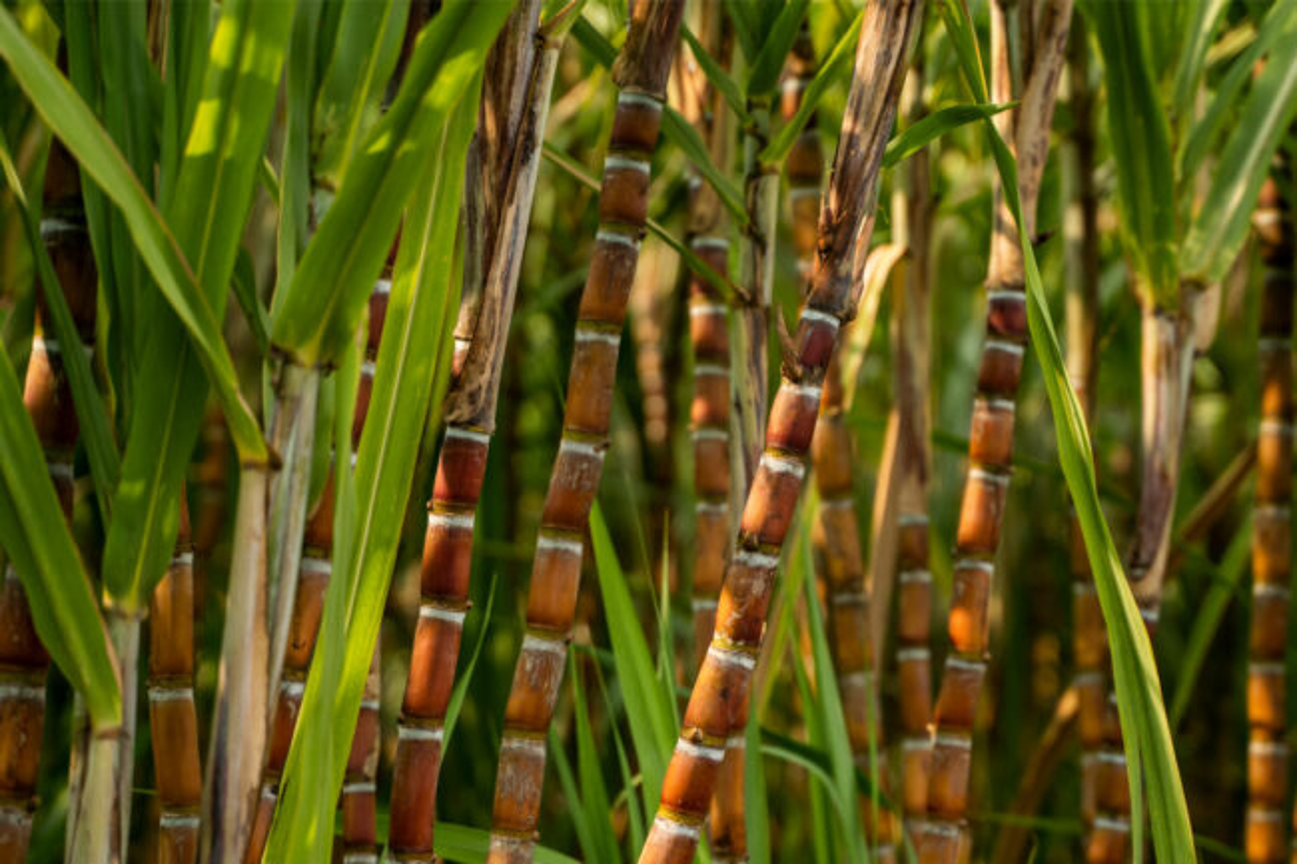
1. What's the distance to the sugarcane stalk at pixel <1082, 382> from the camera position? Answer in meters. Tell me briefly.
Along the camera's viewing axis, the sugarcane stalk at pixel <1082, 382> is 1.92 m out.
